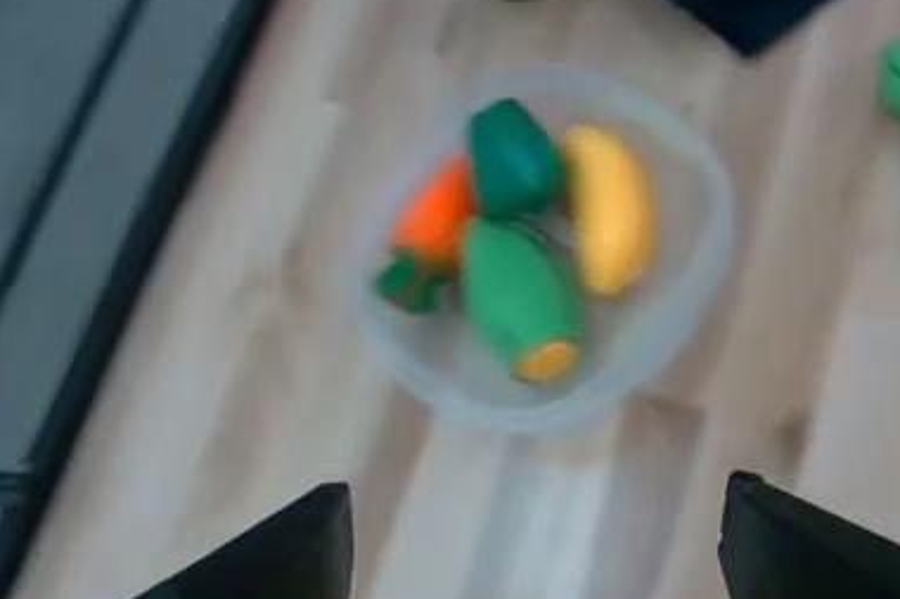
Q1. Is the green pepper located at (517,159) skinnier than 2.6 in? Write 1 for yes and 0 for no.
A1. 1

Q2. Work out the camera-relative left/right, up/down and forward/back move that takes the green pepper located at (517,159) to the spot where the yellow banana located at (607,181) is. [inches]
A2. 1.7 in right; 0.4 in down; 0.1 in forward.

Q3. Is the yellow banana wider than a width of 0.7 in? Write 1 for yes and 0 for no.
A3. 1

